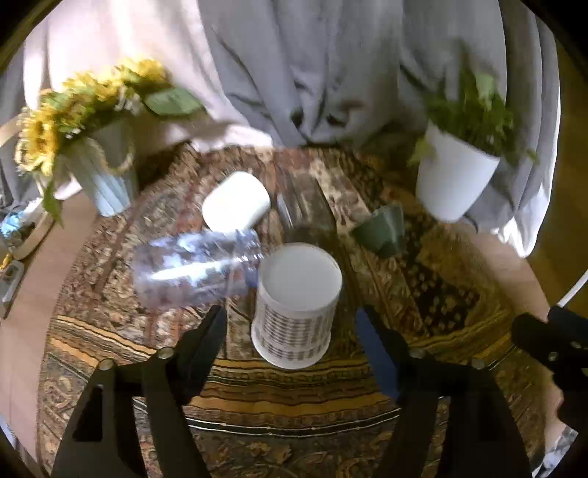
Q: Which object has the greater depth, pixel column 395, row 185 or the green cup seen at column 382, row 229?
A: Pixel column 395, row 185, I'd say.
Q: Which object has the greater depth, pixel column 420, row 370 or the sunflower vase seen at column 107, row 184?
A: The sunflower vase seen at column 107, row 184, I'd say.
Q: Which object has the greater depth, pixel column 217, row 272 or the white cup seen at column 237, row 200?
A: The white cup seen at column 237, row 200, I'd say.
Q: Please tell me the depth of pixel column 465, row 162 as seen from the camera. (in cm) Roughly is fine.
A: Roughly 24 centimetres from the viewpoint.
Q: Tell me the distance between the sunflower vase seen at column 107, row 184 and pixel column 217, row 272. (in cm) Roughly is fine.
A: Roughly 29 centimetres in a straight line.
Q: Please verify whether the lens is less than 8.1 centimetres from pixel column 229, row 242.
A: No.
